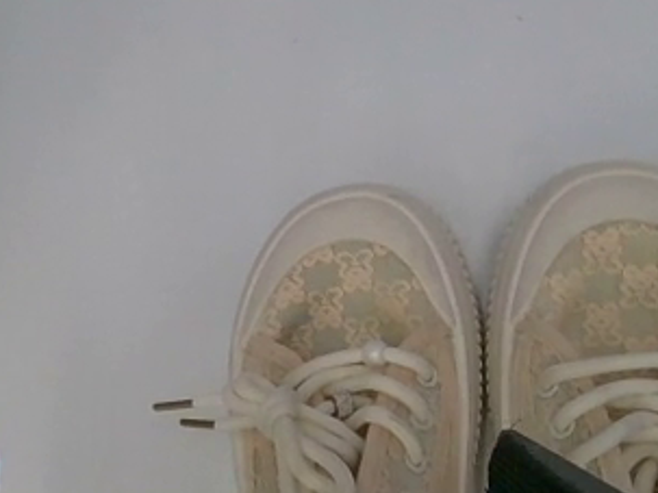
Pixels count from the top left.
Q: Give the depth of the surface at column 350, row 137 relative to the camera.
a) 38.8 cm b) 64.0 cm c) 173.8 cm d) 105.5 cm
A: a
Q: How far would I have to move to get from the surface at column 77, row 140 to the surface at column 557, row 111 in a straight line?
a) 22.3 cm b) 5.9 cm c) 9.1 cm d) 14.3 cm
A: a
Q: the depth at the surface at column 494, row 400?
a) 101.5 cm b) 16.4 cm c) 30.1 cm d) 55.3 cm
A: c
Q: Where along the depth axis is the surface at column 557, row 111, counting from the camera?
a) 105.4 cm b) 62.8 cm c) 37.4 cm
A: c
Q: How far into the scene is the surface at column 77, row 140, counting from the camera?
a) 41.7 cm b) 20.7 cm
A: a
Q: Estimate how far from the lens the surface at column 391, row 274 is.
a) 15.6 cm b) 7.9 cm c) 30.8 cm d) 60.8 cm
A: c
